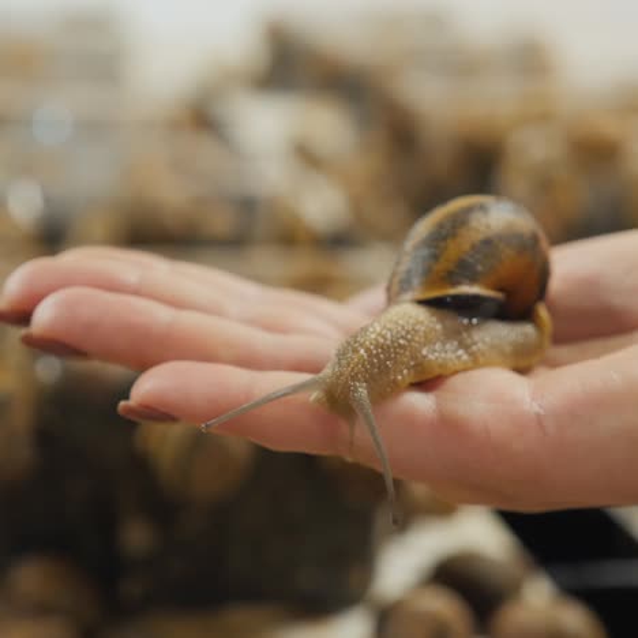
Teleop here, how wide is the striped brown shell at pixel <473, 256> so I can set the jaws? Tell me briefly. Roughly 2.8 centimeters.
